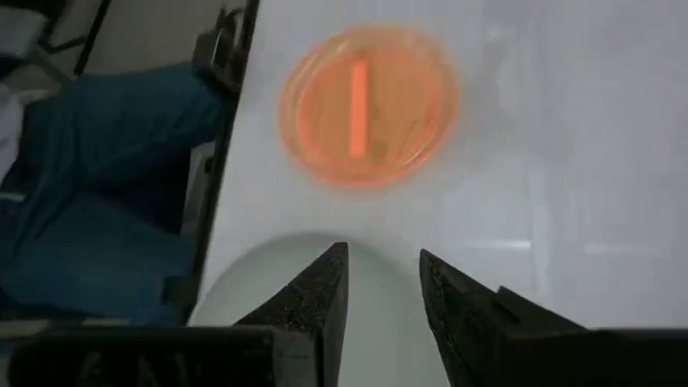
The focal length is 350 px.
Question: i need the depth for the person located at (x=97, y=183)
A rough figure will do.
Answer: ~47 centimetres

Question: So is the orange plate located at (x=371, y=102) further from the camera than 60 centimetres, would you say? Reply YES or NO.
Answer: NO

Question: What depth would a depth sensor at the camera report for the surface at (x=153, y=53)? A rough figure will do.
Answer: ~173 centimetres

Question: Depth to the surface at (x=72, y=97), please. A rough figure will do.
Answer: ~46 centimetres

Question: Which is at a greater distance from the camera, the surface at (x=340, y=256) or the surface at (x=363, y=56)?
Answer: the surface at (x=363, y=56)

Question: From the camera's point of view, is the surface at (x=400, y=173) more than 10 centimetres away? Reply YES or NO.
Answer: YES

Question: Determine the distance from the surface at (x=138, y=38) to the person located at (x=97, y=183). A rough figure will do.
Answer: ~173 centimetres

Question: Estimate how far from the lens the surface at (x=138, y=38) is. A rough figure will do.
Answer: ~180 centimetres

